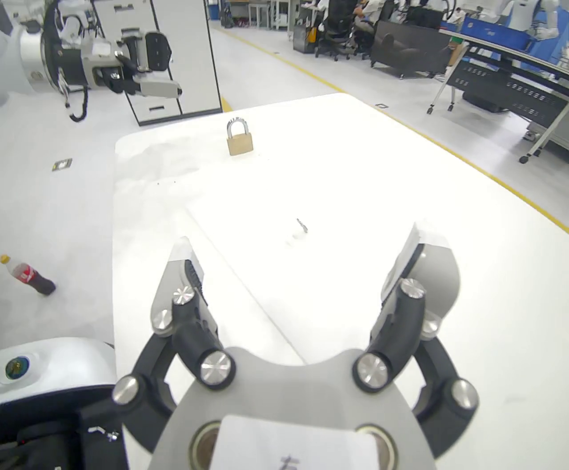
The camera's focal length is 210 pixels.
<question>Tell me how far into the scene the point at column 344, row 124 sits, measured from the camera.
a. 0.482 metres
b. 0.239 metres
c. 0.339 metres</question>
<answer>a.</answer>
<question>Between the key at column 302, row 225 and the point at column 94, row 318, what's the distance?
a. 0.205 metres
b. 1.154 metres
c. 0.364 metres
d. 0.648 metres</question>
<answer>b.</answer>
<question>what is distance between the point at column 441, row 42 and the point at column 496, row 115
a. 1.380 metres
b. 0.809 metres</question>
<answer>a.</answer>
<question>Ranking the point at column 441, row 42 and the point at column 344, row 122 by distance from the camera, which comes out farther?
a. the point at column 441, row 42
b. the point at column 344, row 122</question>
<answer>a.</answer>
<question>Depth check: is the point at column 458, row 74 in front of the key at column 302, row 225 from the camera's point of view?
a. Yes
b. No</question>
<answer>b.</answer>
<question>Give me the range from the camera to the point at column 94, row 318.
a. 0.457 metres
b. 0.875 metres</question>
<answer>b.</answer>
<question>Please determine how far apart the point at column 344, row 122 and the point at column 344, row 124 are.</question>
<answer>0.010 metres.</answer>
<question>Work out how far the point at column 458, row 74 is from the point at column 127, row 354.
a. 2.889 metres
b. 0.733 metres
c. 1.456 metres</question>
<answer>a.</answer>
